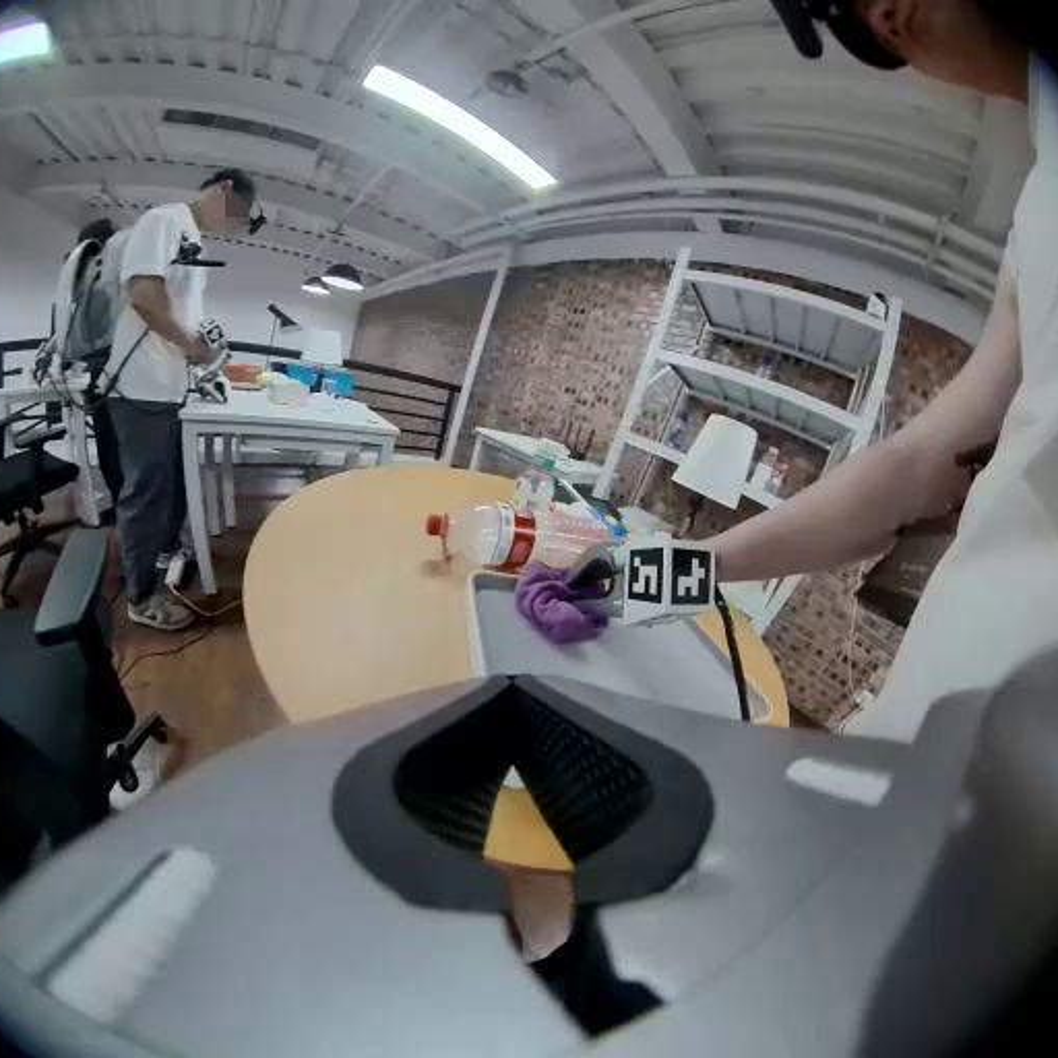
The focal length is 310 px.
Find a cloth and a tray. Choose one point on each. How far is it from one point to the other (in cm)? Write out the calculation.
Cloth: pixel (546, 600), depth: about 38.0 cm
Tray: pixel (670, 662), depth: about 37.6 cm
Offset in the image plane: about 19.8 cm
Depth offset = 38.0 - 37.6 = 0.4 cm
Straight-line distance = sqrt(offset in the image plane^2 + depth offset^2) = sqrt(19.8^2 + 0.4^2) = 19.8 cm
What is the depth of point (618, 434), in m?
1.401
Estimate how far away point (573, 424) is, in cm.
223.5
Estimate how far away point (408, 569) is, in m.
0.417
